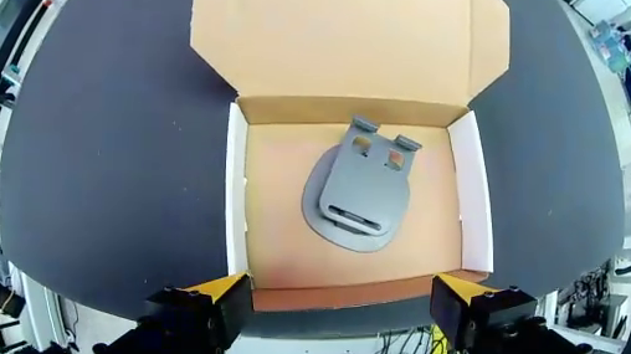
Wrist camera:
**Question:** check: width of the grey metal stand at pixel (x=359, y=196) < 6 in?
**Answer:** yes

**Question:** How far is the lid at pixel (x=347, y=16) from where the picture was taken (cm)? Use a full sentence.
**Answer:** The depth of the lid at pixel (x=347, y=16) is 16 cm.

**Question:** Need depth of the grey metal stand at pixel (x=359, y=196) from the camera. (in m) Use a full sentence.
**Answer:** In camera coordinates, the grey metal stand at pixel (x=359, y=196) has a depth of 0.19 m.

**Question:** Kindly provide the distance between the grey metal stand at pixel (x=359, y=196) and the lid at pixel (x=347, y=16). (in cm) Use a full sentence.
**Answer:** The grey metal stand at pixel (x=359, y=196) and the lid at pixel (x=347, y=16) sit about 13 cm from each other.

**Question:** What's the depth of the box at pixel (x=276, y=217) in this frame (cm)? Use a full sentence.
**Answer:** Looking through the camera, the box at pixel (x=276, y=217) is about 20 cm away.

